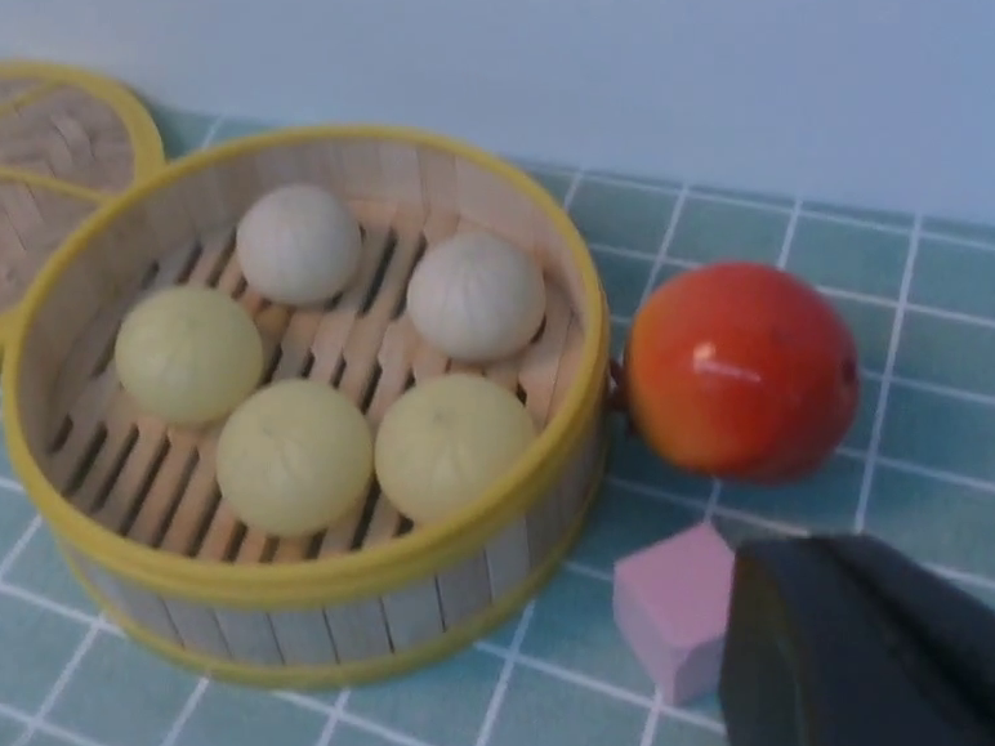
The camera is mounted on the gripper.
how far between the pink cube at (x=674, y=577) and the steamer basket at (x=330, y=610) Approx. 4.3 inches.
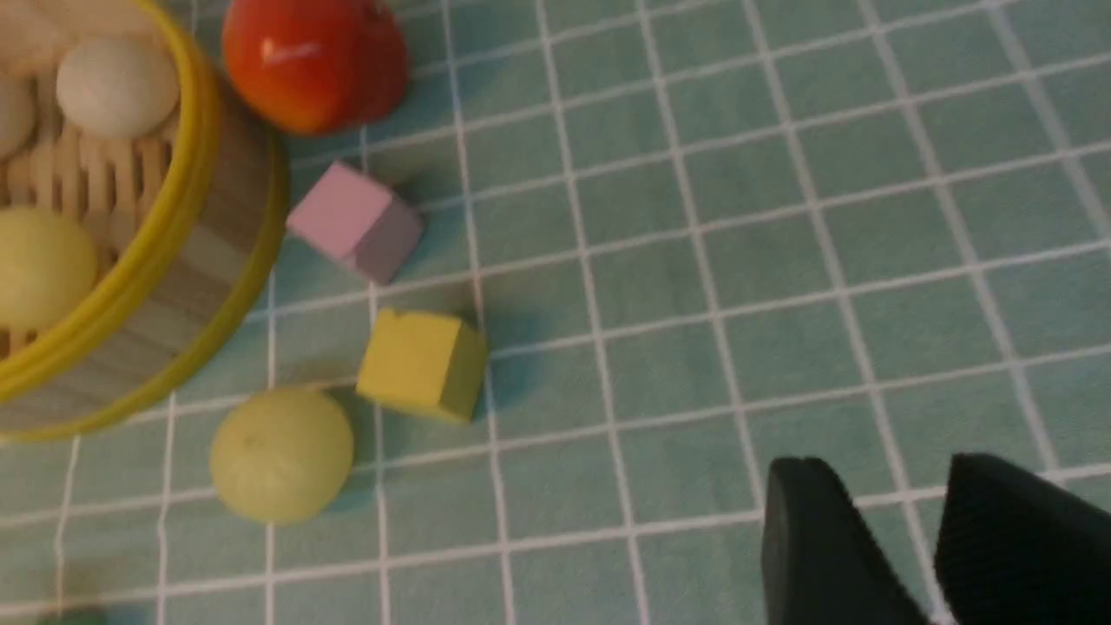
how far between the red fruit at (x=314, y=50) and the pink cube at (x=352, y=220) Approx. 2.8 inches.
